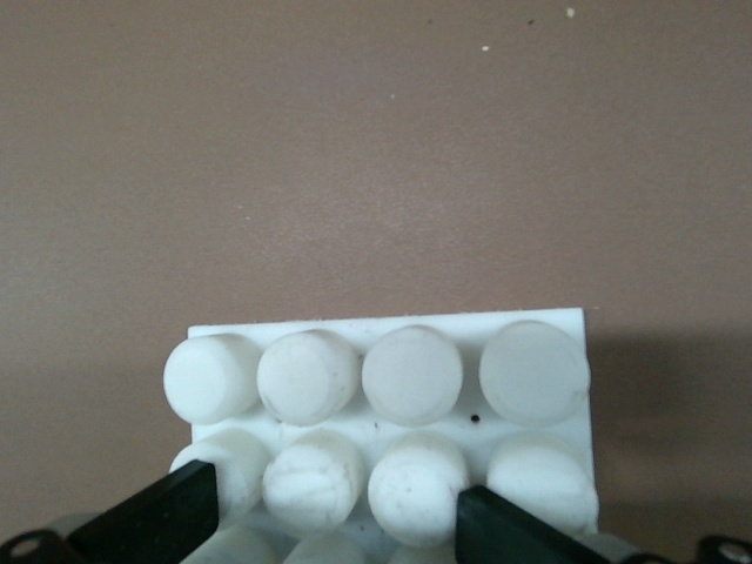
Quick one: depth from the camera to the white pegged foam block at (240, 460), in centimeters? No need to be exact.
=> about 13 cm
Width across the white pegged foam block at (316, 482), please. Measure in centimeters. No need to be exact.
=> about 3 cm
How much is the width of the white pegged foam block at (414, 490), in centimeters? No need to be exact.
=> about 2 cm
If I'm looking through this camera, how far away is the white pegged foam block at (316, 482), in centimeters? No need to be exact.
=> about 12 cm
